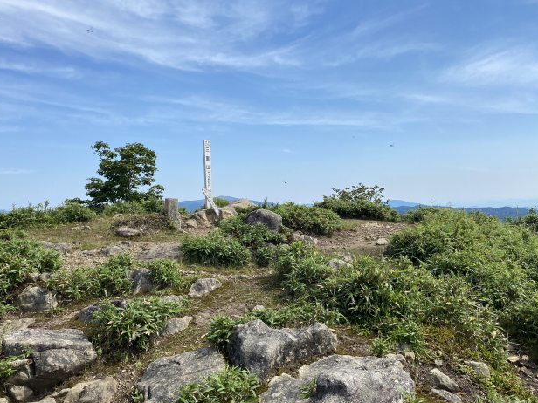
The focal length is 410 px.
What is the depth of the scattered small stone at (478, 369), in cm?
541.4
